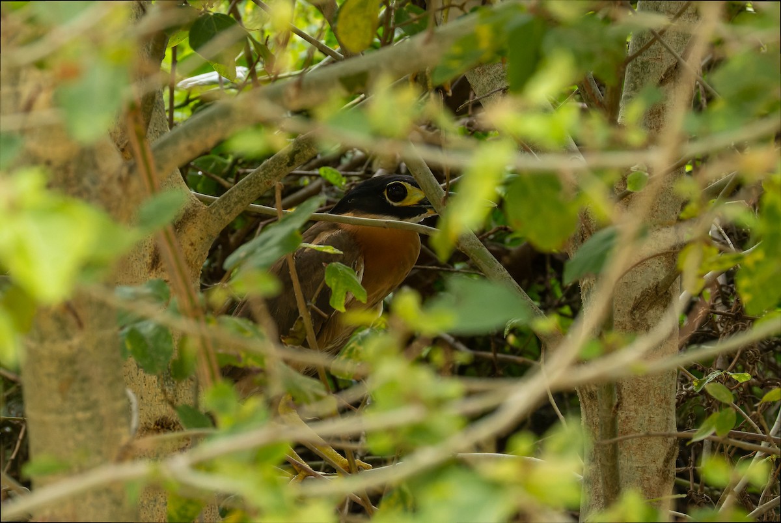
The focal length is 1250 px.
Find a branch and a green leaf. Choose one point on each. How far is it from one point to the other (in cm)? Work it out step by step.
Branch: pixel (333, 217), depth: about 103.3 cm
Green leaf: pixel (472, 195), depth: about 63.1 cm
Difference in the image plane: about 8.8 cm
Depth difference = 103.3 - 63.1 = 40.2 cm
Straight-line distance = sqrt(difference in the image plane^2 + depth difference^2) = sqrt(8.8^2 + 40.2^2) = 41.2 cm
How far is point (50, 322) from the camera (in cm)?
72.7
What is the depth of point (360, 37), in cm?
81.1
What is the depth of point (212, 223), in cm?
99.6
